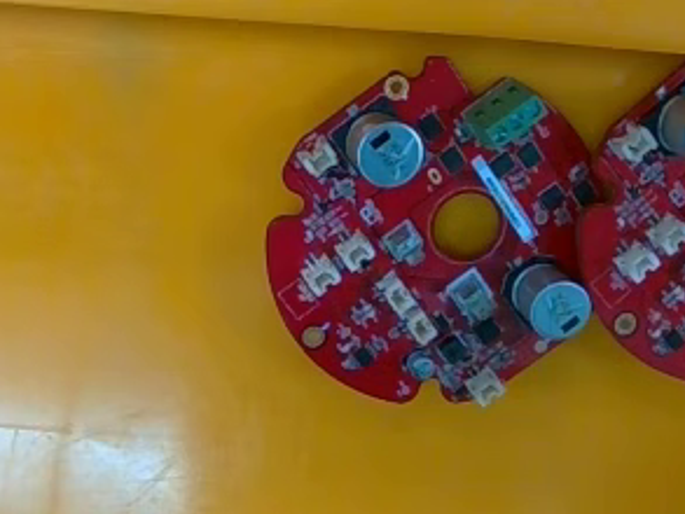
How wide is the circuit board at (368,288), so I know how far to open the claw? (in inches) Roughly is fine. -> 3 inches
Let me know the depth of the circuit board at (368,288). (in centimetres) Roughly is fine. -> 24 centimetres
